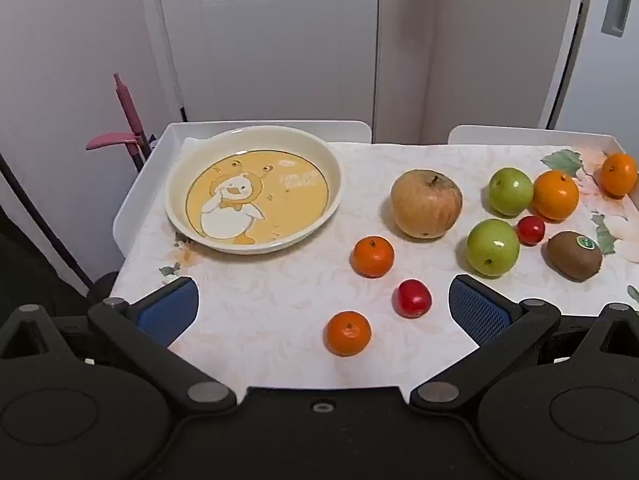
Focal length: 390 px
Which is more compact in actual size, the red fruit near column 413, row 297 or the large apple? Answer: the red fruit
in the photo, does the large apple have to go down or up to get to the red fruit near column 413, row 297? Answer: down
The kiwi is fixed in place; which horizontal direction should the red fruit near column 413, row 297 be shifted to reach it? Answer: right
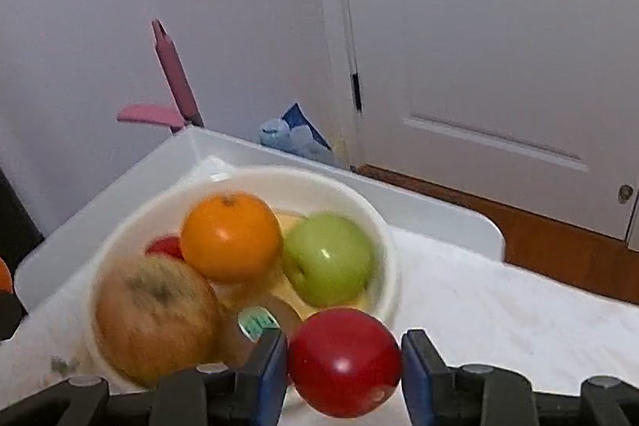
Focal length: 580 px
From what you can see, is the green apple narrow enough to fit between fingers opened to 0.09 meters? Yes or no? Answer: yes
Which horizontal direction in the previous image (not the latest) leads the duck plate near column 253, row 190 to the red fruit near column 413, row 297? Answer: right
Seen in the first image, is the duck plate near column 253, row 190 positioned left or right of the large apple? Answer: left
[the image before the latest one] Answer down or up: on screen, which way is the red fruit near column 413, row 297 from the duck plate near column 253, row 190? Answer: down
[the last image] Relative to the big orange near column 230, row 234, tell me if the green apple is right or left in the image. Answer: right
